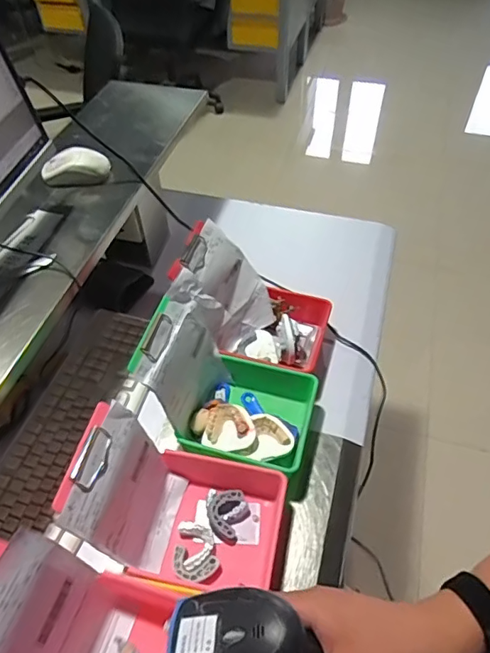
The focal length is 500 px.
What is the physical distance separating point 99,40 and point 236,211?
804 mm

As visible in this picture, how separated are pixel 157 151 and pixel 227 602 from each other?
68.6 centimetres

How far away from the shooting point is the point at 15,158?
1.970 ft

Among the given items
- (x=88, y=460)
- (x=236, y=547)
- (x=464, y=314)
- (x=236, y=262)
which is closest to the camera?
(x=88, y=460)

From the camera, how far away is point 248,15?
2441mm

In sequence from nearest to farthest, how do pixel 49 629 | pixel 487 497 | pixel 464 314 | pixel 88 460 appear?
1. pixel 49 629
2. pixel 88 460
3. pixel 487 497
4. pixel 464 314

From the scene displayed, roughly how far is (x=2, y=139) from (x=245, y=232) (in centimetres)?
65.2

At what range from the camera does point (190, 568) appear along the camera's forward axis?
23.79 inches

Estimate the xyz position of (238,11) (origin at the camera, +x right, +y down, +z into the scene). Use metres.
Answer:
(-0.033, -1.543, 2.441)

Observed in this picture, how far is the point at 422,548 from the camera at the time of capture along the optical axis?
1361 millimetres

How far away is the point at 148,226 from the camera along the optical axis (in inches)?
35.33

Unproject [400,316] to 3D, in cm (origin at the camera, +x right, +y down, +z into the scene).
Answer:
(52.0, -3.4, 166.2)

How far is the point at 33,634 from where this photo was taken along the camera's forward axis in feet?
1.335

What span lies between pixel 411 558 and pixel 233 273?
3.347ft

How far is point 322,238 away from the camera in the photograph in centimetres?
109.8

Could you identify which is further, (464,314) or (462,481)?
(464,314)

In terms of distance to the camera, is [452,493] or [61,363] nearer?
[61,363]

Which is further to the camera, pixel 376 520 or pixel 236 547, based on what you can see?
pixel 376 520

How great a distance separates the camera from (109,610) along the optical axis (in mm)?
504

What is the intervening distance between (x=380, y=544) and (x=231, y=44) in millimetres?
2457

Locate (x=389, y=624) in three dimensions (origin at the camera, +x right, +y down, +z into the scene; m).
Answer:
(0.099, 0.204, 0.341)

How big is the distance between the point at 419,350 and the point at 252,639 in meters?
1.504

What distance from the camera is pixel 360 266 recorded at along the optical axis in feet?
3.748
